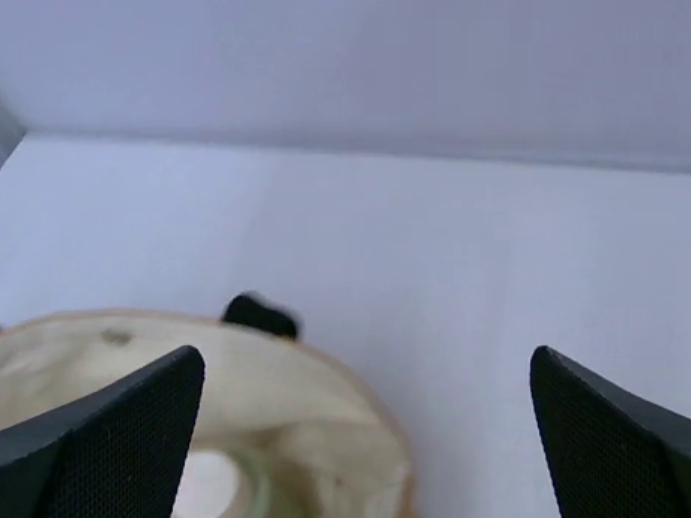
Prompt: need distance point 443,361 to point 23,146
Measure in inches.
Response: 27.8 inches

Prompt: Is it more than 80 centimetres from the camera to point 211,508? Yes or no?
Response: No

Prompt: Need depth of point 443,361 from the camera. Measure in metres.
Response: 0.543 metres

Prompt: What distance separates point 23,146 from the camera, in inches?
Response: 34.7 inches

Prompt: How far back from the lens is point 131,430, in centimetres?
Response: 10.7 centimetres

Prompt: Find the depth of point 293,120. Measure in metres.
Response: 0.737 metres

